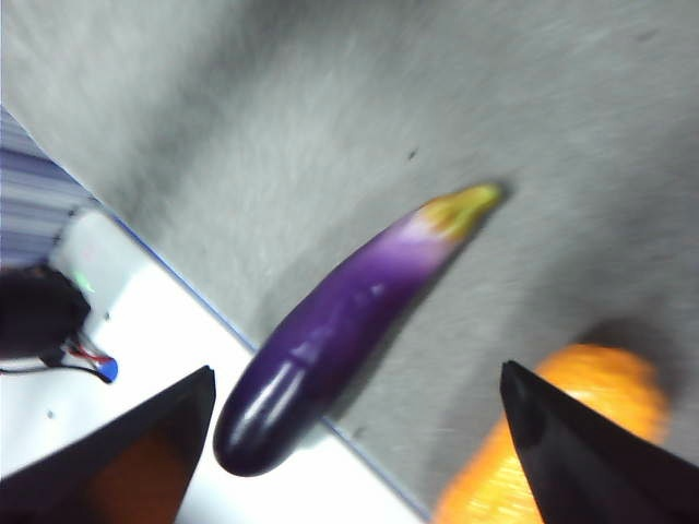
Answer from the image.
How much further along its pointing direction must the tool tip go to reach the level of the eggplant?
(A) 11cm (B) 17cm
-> A
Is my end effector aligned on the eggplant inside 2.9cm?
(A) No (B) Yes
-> A
